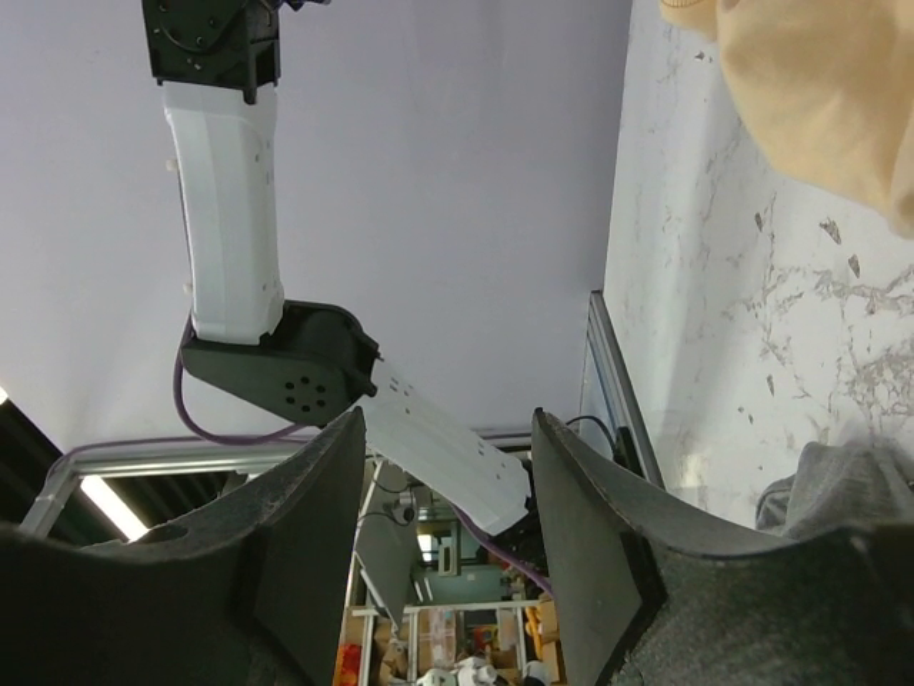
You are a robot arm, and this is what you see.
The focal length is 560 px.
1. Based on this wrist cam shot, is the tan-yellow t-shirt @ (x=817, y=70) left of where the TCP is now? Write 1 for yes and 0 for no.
0
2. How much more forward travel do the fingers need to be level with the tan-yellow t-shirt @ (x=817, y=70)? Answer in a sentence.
The fingertips would draw even with the tan-yellow t-shirt @ (x=817, y=70) after a forward move of 8.2 cm.
